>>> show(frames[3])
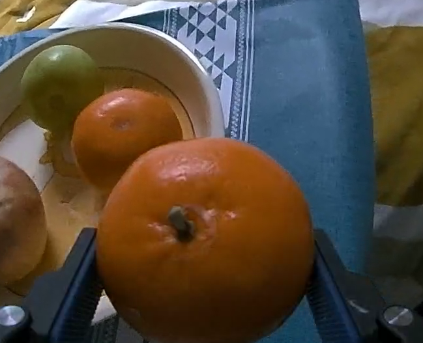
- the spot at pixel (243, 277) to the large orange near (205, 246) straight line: 1 cm
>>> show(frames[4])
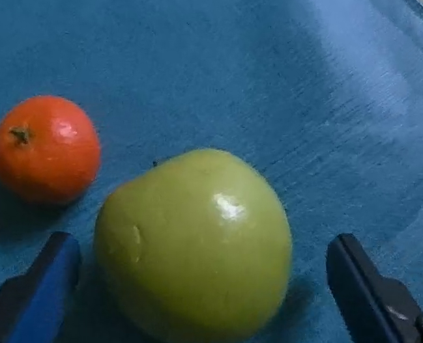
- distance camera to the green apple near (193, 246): 9 cm
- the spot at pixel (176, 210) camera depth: 9 cm
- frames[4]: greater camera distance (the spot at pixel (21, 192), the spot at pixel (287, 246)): The spot at pixel (21, 192)
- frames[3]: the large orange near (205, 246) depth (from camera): 9 cm
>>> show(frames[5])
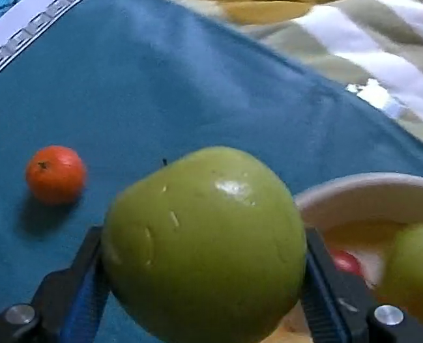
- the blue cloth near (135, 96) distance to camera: 28 cm
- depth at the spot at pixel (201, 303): 9 cm
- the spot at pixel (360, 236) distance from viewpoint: 22 cm
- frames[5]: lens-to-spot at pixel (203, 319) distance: 9 cm
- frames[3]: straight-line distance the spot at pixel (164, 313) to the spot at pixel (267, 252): 3 cm
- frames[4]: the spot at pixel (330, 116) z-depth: 14 cm
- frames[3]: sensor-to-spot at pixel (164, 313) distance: 9 cm
